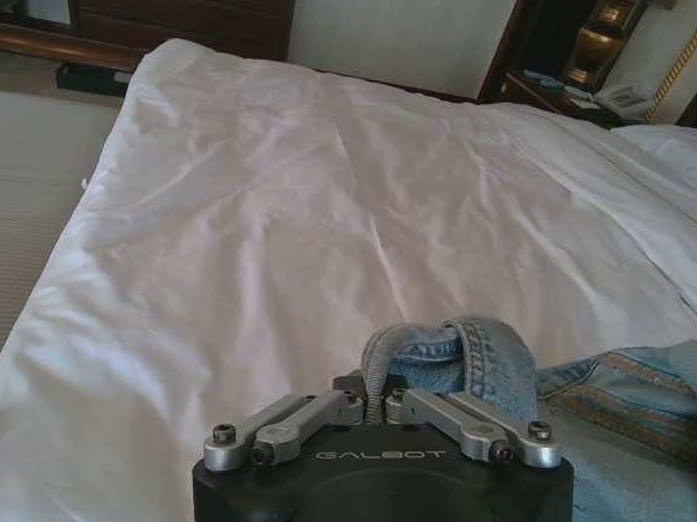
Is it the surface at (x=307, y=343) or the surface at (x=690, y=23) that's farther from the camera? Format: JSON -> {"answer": "surface at (x=690, y=23)"}
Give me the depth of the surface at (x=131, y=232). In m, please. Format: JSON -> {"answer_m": 0.628}
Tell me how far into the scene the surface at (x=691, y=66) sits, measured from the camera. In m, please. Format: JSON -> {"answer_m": 2.106}
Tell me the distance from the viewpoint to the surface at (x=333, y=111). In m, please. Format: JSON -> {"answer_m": 1.181}
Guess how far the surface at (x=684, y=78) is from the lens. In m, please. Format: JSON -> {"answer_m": 2.139}
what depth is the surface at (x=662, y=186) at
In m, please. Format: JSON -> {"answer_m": 1.187}
